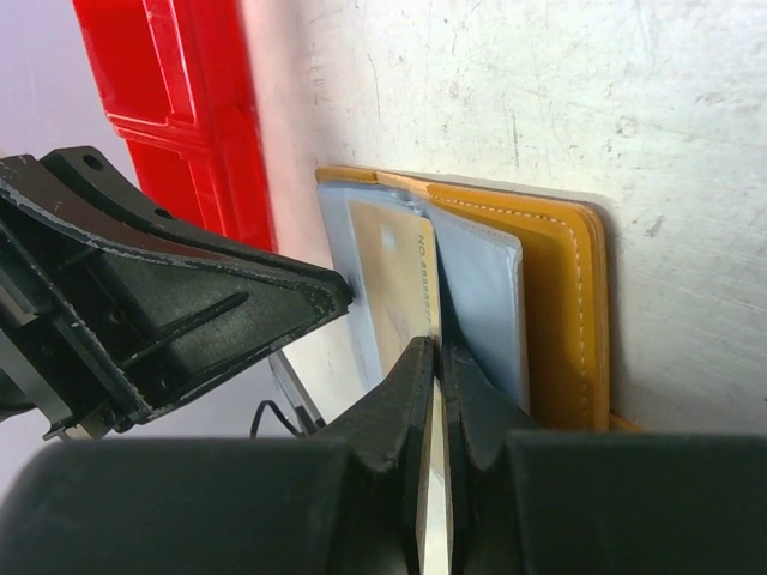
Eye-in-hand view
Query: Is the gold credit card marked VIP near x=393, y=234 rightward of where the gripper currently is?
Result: no
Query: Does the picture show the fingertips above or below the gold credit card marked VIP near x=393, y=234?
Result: below
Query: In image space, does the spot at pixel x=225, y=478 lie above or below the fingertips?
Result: below
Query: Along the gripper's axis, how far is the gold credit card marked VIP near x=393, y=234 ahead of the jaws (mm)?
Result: 33 millimetres
